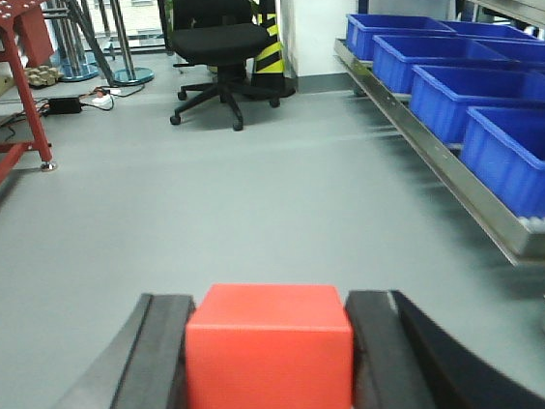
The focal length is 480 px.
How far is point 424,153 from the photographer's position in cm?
162.9

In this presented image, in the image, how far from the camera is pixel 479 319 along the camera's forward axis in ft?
4.587

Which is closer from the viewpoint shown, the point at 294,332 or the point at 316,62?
the point at 294,332

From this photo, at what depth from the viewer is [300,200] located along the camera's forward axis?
6.425 feet

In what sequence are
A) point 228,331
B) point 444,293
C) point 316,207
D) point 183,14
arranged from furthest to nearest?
point 183,14 > point 316,207 > point 444,293 > point 228,331

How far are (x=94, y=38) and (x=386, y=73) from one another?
1.858 metres

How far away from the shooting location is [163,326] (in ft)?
0.331

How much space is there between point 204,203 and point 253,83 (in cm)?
131.3

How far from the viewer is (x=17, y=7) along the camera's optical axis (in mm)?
2018

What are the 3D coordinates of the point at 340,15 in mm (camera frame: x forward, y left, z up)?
(2755, -392, 1089)

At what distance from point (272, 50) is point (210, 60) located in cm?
63.6

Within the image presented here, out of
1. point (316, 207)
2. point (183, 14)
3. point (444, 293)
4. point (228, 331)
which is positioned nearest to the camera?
point (228, 331)

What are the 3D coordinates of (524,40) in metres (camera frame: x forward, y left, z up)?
(2.362, -1.228, 0.805)

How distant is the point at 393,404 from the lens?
83mm

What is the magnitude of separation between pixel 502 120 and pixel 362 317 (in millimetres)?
1510

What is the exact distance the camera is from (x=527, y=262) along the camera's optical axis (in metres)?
1.161

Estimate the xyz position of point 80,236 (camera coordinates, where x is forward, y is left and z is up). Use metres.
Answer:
(1.816, 0.727, -0.120)

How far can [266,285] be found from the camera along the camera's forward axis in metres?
0.120

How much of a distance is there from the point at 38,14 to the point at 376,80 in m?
1.622

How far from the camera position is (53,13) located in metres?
2.646

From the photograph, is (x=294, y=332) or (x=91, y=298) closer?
(x=294, y=332)

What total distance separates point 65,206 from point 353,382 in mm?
2099

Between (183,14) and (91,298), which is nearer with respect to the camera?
(91,298)
